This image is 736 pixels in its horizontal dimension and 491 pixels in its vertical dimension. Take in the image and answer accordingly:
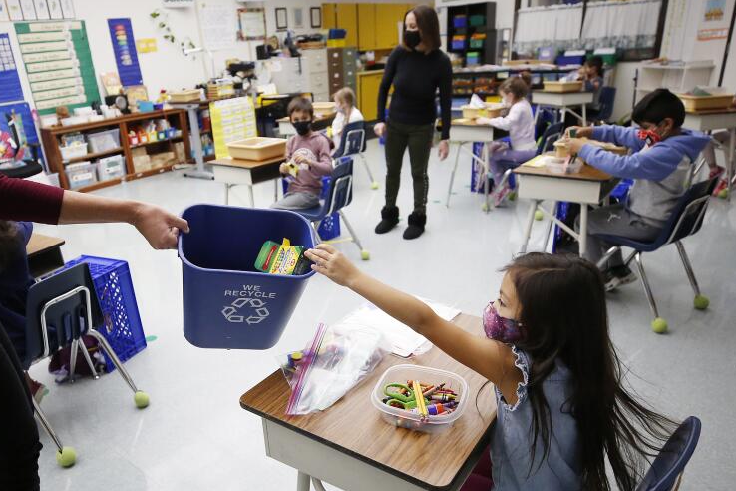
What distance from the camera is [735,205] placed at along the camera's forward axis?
17.6 feet

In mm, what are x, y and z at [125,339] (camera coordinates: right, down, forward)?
(-1352, 522, 2841)

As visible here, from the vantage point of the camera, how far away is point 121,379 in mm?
2673

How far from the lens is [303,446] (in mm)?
1186

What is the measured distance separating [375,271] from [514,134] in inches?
81.2

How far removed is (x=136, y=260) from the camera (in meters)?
4.33

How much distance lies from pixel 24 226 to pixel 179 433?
3.92ft

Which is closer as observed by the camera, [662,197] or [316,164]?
[662,197]

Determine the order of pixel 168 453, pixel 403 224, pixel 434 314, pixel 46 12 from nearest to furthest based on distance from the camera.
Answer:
pixel 434 314 < pixel 168 453 < pixel 403 224 < pixel 46 12

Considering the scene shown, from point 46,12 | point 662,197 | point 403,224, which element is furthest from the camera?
point 46,12

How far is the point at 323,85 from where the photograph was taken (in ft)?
30.4

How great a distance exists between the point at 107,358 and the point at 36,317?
0.87 metres

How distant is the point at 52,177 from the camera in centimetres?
483

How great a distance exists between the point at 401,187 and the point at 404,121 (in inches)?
73.2

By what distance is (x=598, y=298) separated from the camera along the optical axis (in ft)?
3.76

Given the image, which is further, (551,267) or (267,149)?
(267,149)

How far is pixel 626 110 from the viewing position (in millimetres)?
8703

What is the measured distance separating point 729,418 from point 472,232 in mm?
2570

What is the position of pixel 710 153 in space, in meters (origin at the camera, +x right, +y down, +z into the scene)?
(2.85, -0.74, 5.24)

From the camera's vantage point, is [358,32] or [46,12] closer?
[46,12]

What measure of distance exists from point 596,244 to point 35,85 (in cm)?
638

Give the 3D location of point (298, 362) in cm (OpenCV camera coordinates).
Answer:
(-18, 30, 134)

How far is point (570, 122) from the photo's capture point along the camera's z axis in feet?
26.3
